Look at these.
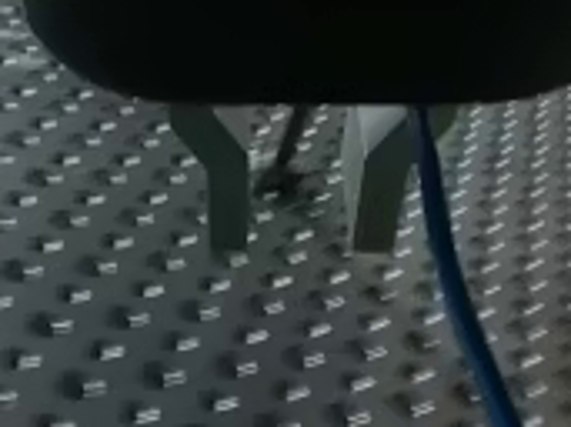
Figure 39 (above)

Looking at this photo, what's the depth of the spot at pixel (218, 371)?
roughly 23.9 cm

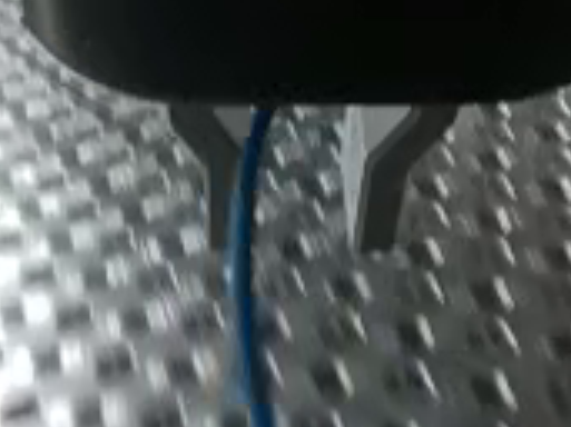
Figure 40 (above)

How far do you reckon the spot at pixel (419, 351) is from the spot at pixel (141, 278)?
roughly 6.5 cm

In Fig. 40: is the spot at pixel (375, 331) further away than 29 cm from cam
no

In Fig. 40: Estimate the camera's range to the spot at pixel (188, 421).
roughly 18.2 cm

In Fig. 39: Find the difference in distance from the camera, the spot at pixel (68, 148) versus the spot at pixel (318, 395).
roughly 5.8 cm

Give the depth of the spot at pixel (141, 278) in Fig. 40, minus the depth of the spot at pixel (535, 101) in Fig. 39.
-24.9 cm

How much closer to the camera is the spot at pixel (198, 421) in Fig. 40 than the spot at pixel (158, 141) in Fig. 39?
13.9 cm

